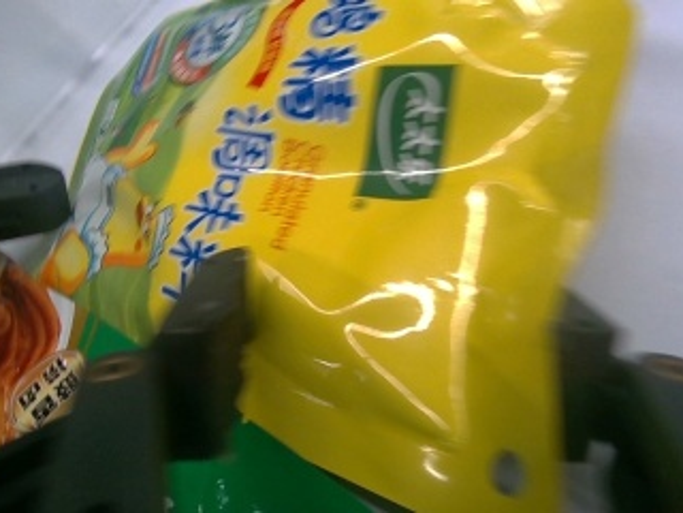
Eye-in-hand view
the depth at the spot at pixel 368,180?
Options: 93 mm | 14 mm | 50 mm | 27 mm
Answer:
93 mm
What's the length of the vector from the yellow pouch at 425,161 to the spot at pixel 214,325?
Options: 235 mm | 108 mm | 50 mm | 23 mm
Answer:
50 mm
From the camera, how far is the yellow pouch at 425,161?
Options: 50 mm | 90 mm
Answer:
90 mm
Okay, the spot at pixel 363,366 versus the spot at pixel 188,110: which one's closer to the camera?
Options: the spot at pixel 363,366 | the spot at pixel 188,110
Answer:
the spot at pixel 363,366
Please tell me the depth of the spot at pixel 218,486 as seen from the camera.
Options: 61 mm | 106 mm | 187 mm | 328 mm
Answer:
106 mm
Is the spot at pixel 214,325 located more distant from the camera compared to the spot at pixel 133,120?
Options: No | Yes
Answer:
No
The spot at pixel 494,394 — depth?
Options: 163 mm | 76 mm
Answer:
76 mm
